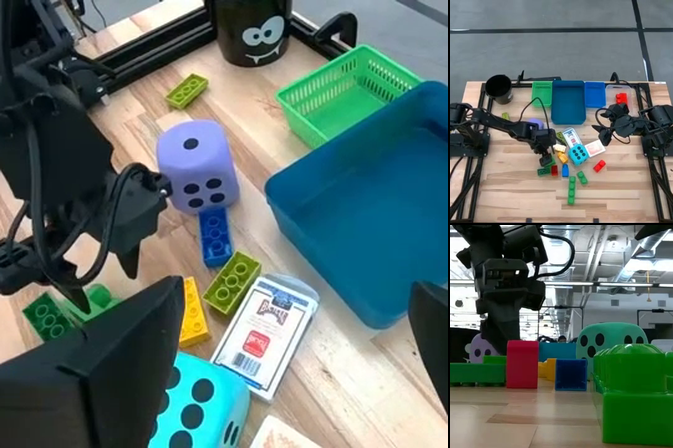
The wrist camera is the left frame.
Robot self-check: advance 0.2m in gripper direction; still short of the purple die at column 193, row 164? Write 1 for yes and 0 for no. 1
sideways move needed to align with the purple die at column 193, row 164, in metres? Left by 0.081m
